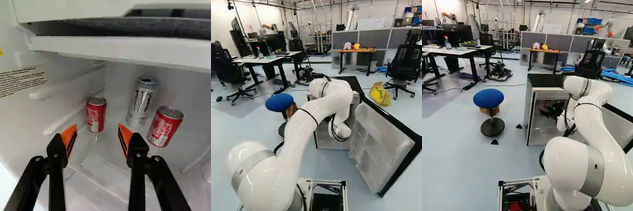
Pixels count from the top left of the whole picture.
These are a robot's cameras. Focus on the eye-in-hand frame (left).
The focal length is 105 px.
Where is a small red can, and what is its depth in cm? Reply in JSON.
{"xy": [96, 114], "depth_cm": 28.5}
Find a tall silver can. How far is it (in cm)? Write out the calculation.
Position in the image: (141, 103)
Edge pixels: (132, 127), (149, 77)
Apparent size = √((149 - 132)² + (127 - 77)²) = 53 px
Real size ≈ 16.0 cm
Distance from the camera = focal length × real size / apparent size = 105 × 16.0 / 53 = 31.7 cm
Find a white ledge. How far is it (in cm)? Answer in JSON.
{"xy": [127, 56], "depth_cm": 9.2}
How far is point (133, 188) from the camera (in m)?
0.090
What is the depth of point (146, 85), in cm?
27.3
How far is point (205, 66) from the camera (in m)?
0.072
